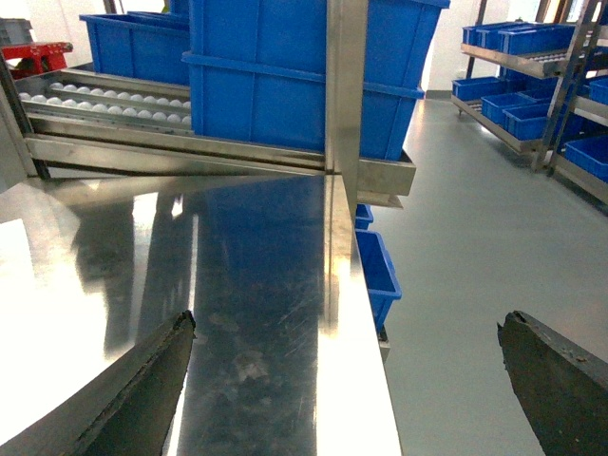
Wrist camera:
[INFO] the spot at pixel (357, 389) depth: 0.33 m
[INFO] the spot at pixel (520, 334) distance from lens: 0.09 m
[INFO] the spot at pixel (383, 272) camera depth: 1.21 m
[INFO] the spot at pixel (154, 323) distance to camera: 0.39 m
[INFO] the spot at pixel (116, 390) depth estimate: 0.07 m
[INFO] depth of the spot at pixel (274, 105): 0.78 m
